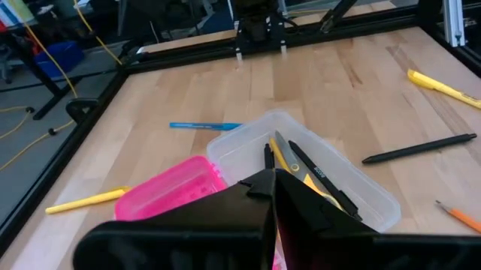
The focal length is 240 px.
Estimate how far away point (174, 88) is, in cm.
55.2
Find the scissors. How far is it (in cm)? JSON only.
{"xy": [281, 148], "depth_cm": 34.9}
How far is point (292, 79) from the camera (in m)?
0.484
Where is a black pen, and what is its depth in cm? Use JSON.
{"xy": [338, 192], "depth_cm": 28.2}
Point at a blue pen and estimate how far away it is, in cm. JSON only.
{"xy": [222, 127], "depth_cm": 41.9}
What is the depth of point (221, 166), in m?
0.352
